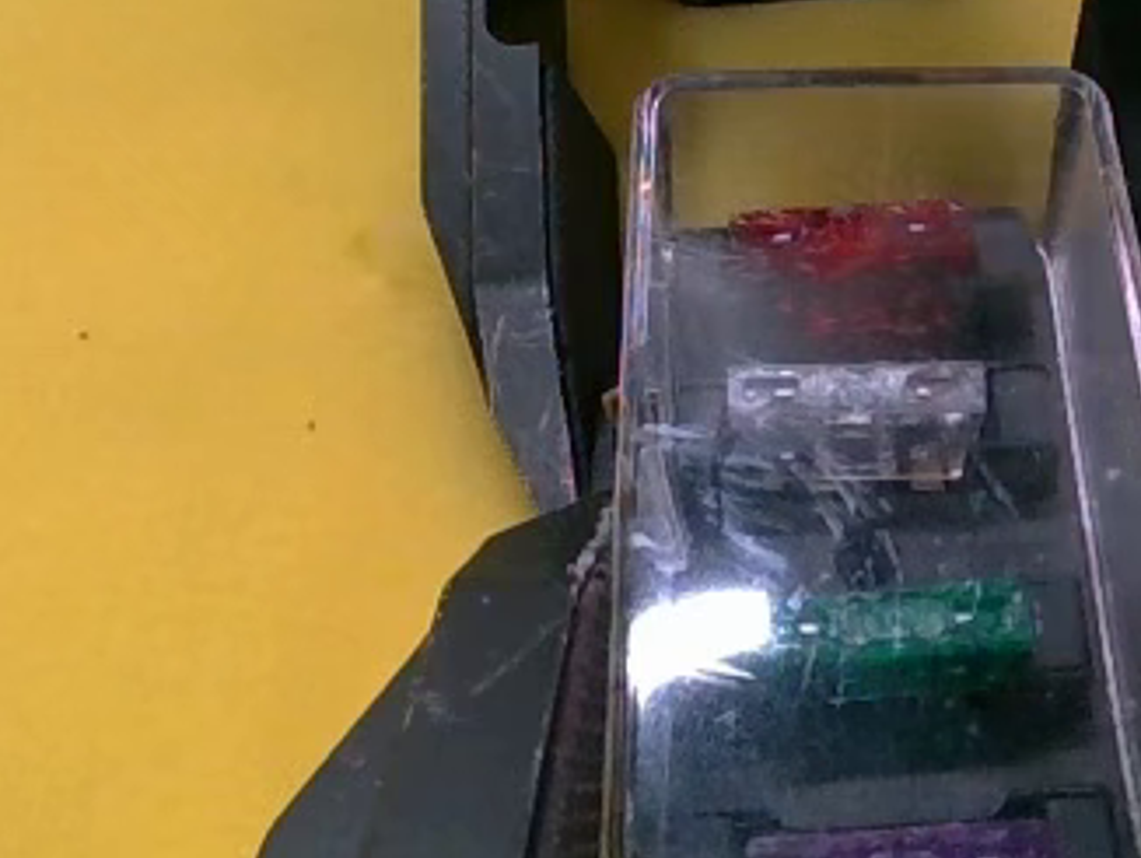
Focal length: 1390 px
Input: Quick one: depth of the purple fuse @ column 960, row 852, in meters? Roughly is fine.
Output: Seen from the camera, the purple fuse @ column 960, row 852 lies at a depth of 0.08 m.
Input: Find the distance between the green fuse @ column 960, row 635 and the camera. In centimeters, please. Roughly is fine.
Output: In this image, the depth of the green fuse @ column 960, row 635 is roughly 9 cm.
